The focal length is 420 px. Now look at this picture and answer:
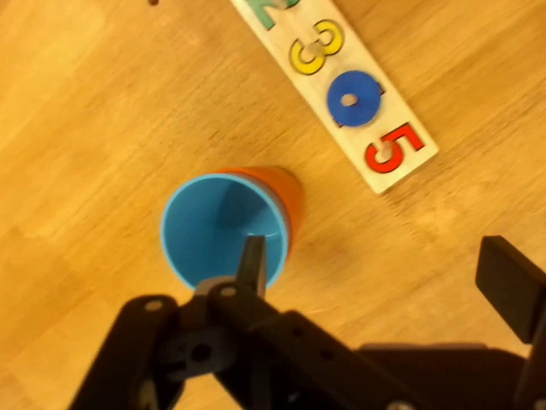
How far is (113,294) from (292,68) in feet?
0.878

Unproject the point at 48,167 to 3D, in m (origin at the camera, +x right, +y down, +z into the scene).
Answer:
(-0.202, -0.034, 0.391)

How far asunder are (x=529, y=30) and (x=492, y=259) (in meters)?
0.201

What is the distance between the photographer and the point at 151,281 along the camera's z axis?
0.391 metres

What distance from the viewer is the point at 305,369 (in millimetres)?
80

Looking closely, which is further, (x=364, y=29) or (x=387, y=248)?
(x=387, y=248)

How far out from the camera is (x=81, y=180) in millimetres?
385

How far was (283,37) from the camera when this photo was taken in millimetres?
298

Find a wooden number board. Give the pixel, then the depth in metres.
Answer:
[306, 80], 0.302 metres

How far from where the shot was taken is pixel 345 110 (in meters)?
0.290

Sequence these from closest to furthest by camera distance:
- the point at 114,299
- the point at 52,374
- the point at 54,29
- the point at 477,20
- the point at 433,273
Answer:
the point at 477,20 → the point at 433,273 → the point at 54,29 → the point at 114,299 → the point at 52,374

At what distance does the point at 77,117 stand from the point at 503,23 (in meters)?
0.340

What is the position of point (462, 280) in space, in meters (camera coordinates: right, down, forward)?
(0.148, 0.059, 0.316)

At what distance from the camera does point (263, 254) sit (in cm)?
14.3

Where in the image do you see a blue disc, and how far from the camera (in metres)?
(355,98), 0.284 metres

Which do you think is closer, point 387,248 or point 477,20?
point 477,20

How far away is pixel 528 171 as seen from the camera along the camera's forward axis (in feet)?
0.936

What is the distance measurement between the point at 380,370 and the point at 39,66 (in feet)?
1.290

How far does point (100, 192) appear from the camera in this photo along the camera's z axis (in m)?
0.383

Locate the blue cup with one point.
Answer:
[209, 222]
